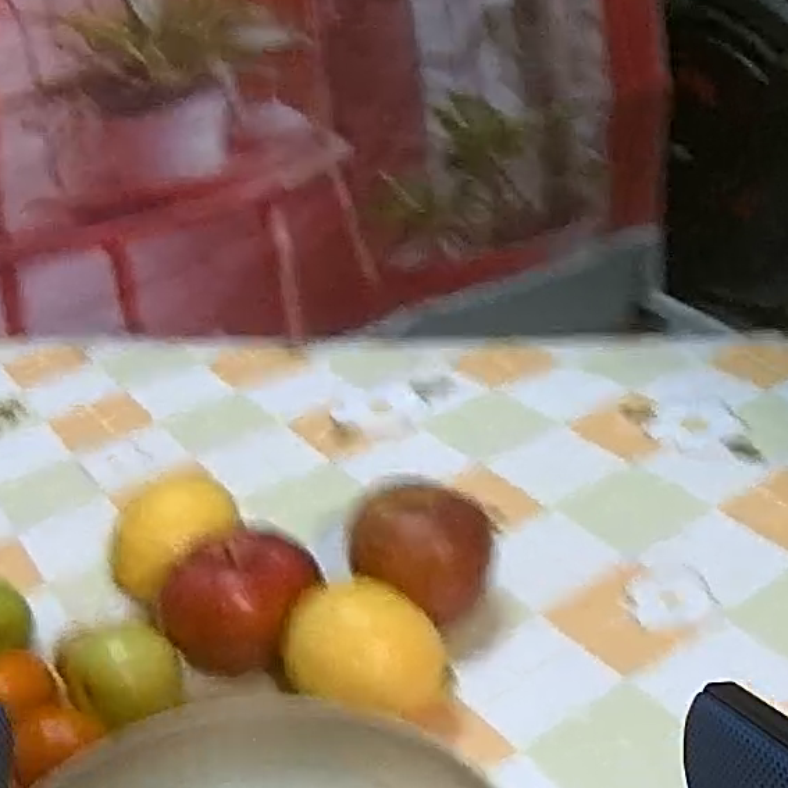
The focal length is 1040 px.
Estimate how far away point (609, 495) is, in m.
0.497
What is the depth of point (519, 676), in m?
0.408
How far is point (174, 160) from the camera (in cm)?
107.5
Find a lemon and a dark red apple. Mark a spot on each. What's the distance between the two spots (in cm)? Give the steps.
Lemon: at (175, 510), depth ≈ 45.5 cm
Dark red apple: at (414, 535), depth ≈ 40.7 cm
Gap in the image plane ≈ 10.2 cm
Depth gap = 45.5 - 40.7 = 4.8 cm
Straight-line distance = sqrt(gap in the image plane^2 + depth gap^2) = sqrt(10.2^2 + 4.8^2) = 11.3 cm
